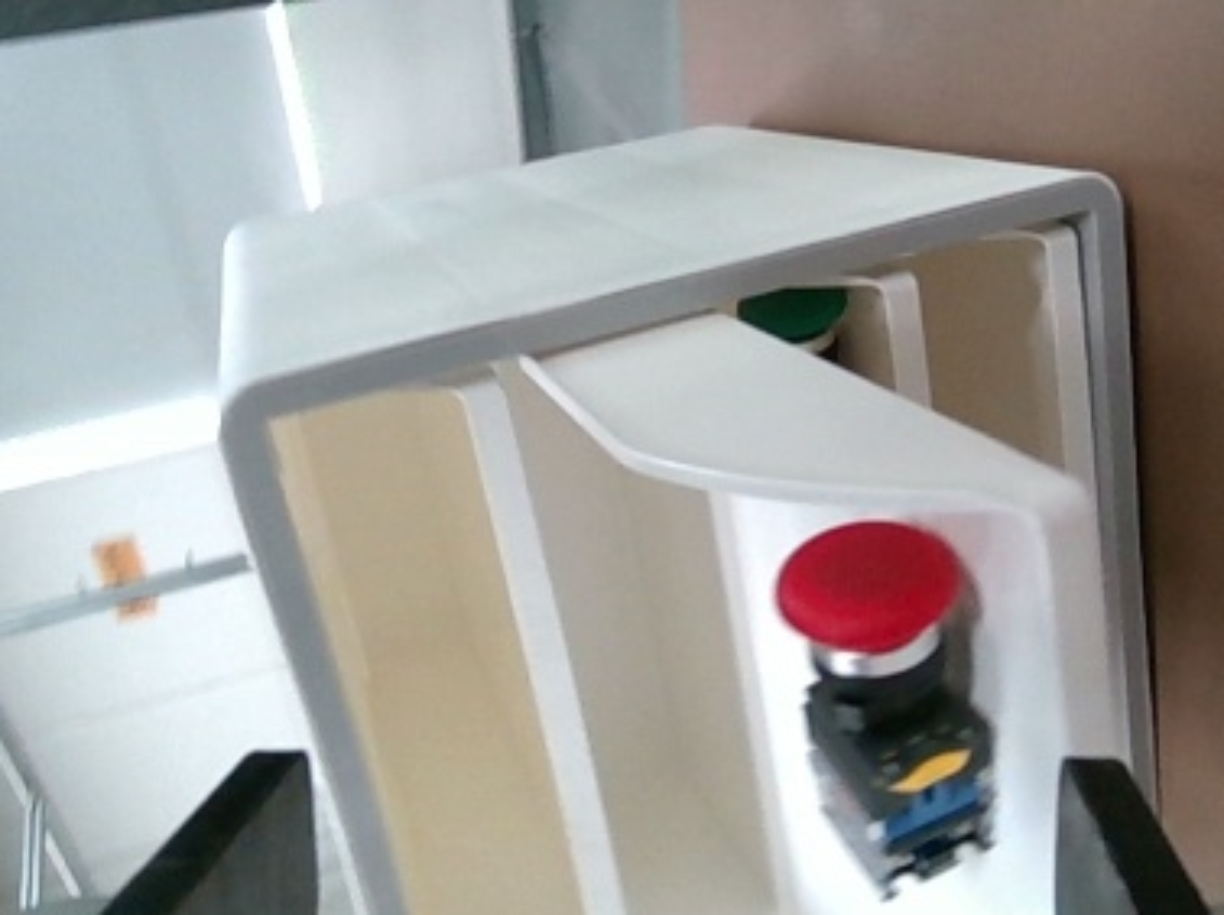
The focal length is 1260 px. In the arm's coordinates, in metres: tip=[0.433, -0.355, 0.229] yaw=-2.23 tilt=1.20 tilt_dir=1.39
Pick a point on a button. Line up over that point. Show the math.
Button: at (878, 657)
Going straight down, the gripper lands: right of the picture
Gap right in the picture ≈ -0.061 m
Gap up in the picture ≈ -0.051 m
Picture right, in the arm's axes = (cos(yaw), sin(yaw)) = (cos(-2.23), sin(-2.23)) = (-0.612, -0.790)
Picture up, in the arm's axes = (-sin(yaw), cos(yaw)) = (0.790, -0.612)
Move = gap right × picture right + gap up × picture up = -0.061 × (-0.612, -0.790) + (-0.051) × (0.790, -0.612) = (-0.003, 0.079) m
Goal = tip + move = (0.433, -0.355) + (-0.003, 0.079) = (0.430, -0.276) m
Length of the move = √((-0.003)² + 0.079²) = 0.079 m
Lined up before the move (within 0.02 m)? 0.079 ≥ 0.02, so no
